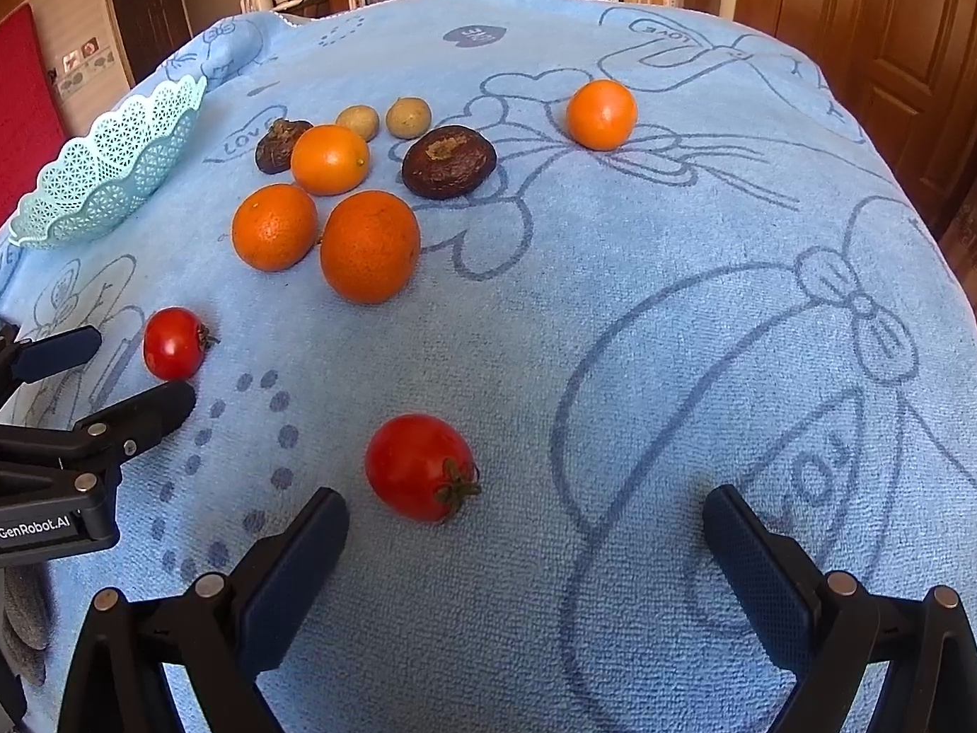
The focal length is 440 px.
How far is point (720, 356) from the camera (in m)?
0.13
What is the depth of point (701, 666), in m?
0.08
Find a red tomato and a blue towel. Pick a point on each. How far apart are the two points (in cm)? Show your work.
Red tomato: at (421, 468), depth ~ 9.6 cm
Blue towel: at (664, 318), depth ~ 14.2 cm
Gap across the image ~ 8.1 cm
Depth gap = 14.2 - 9.6 = 4.6 cm
Total distance = sqrt(gap across the image**2 + depth gap**2) = sqrt(8.1**2 + 4.6**2) = 9.3 cm
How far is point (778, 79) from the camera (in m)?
0.26
